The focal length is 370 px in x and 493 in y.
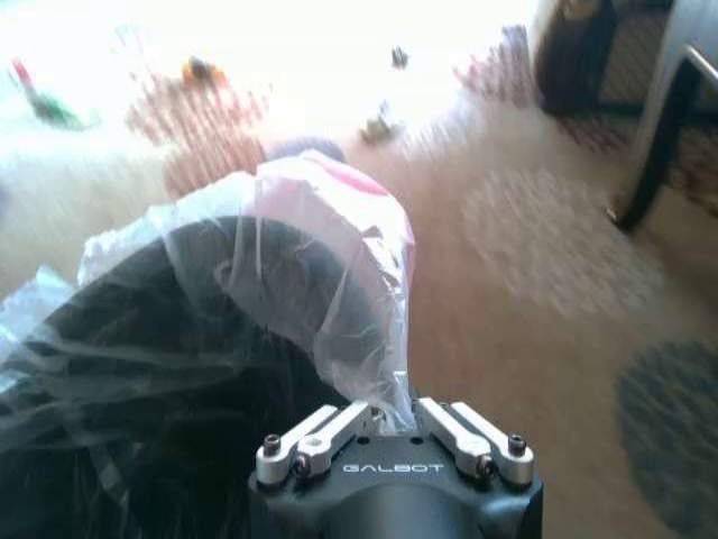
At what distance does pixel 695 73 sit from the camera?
2.170 feet

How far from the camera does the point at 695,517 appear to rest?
0.464 m

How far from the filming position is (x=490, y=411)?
56.2cm
